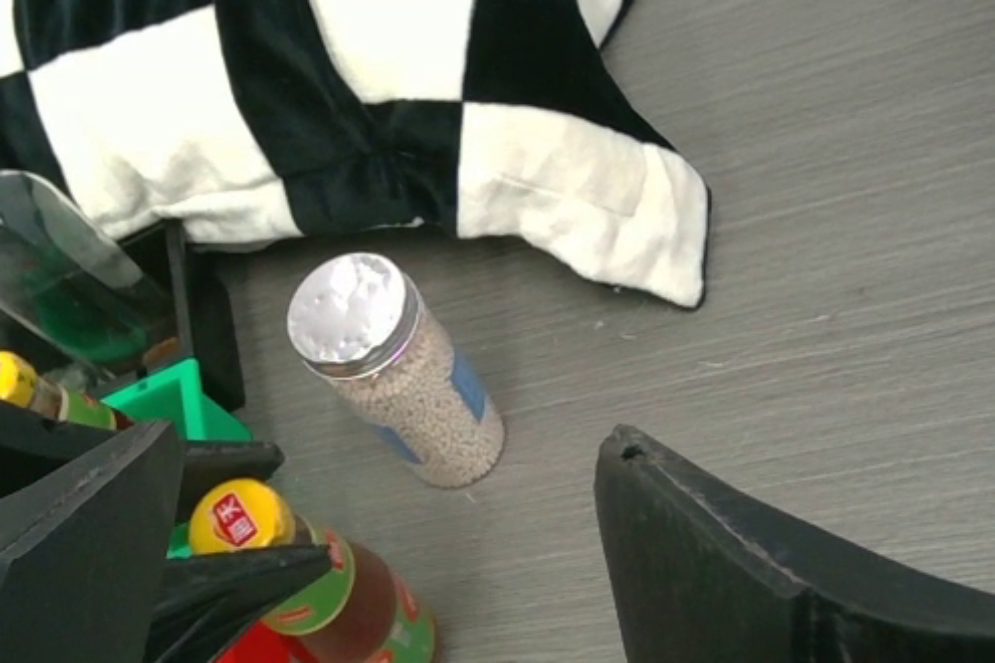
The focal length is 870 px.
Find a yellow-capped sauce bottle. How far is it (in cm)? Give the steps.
Position in the image: (356, 619)
Opposite edges: (274, 628), (358, 544)
Size in the image = sqrt((358 - 274)^2 + (628 - 544)^2) = 119 px
Physical size ≈ 4.5 cm
Distance from the camera = focal length * physical size / size in the image = 870 * 4.5 / 119 = 32.9 cm
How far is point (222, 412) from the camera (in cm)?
50.6
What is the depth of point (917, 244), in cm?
44.7
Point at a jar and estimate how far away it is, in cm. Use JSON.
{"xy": [368, 338], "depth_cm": 36.1}
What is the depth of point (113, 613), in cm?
11.9
